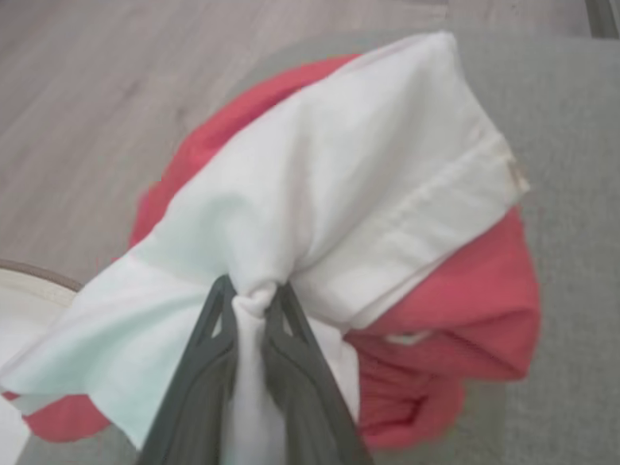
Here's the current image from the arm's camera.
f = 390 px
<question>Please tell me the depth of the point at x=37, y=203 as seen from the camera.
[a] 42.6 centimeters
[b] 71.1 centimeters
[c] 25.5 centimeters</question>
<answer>b</answer>
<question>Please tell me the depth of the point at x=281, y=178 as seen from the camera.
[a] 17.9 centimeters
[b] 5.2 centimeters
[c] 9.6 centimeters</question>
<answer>c</answer>
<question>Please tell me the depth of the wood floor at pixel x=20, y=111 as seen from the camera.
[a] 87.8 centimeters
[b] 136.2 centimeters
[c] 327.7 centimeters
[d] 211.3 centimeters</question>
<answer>a</answer>
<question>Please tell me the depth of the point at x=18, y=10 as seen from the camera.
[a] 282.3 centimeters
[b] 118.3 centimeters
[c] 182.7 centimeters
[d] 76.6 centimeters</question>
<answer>b</answer>
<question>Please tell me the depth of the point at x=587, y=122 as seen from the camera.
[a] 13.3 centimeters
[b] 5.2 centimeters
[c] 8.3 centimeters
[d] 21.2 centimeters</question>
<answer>d</answer>
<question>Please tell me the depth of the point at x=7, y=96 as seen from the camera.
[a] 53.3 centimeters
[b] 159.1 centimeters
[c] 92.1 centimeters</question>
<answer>c</answer>
